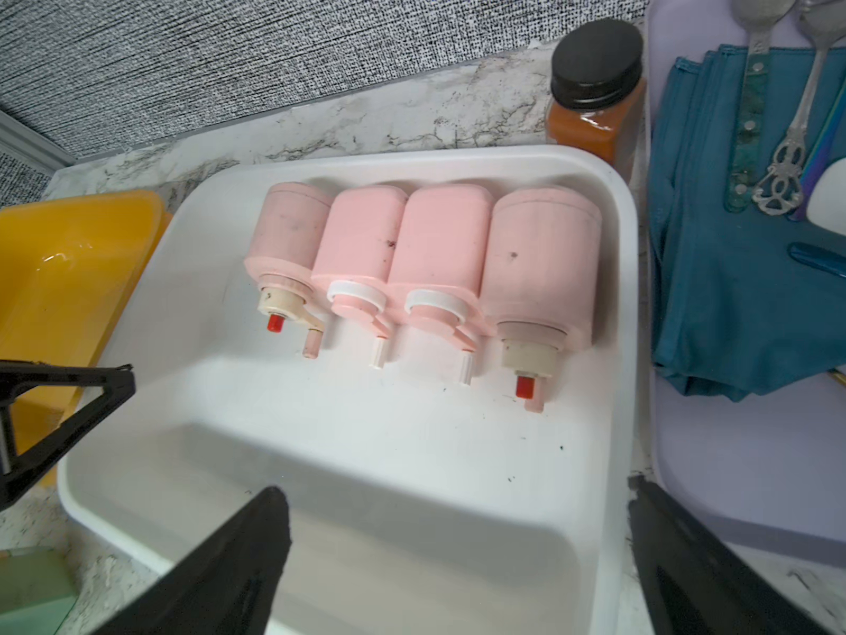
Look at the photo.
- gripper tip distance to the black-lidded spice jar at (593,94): 18 centimetres
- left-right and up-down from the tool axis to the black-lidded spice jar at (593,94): right: 7 centimetres, up: 10 centimetres
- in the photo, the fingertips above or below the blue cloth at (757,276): below
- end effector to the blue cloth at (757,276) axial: 12 centimetres
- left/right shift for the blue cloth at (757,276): right: 16 centimetres
